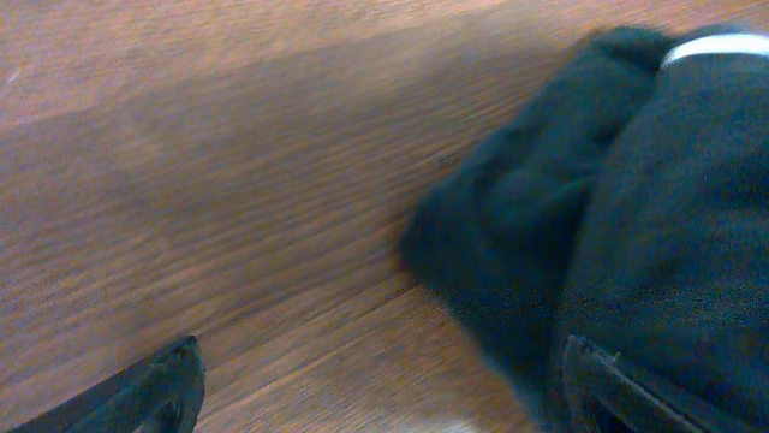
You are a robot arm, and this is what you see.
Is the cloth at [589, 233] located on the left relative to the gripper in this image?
No.
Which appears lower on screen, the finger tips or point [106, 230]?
The finger tips.
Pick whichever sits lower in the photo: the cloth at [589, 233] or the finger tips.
The finger tips.
